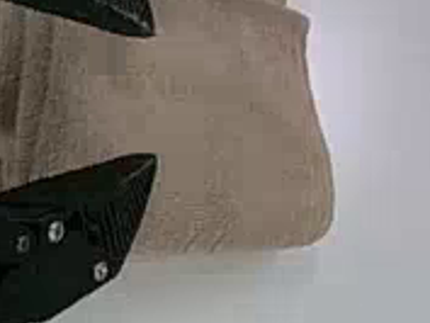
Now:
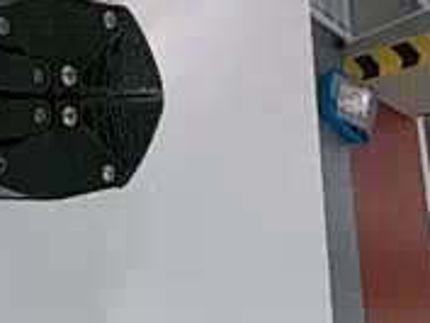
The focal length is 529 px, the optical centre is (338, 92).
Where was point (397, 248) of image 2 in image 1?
out of view
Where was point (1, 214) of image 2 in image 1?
out of view
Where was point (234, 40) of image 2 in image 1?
[376, 262]
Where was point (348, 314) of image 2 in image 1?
out of view
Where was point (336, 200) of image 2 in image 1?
out of view
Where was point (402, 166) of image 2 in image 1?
out of view
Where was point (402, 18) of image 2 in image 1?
out of view
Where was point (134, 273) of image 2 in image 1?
out of view
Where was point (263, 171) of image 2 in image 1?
out of view
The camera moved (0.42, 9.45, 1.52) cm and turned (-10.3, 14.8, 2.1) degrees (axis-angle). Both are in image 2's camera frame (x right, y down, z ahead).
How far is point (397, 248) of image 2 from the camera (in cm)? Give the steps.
Same point in image 1: out of view, so can't triangulate
Estimated depth ~ 256.5 cm
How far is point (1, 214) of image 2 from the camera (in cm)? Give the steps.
Same point in image 1: out of view, so can't triangulate
Estimated depth ~ 22.5 cm
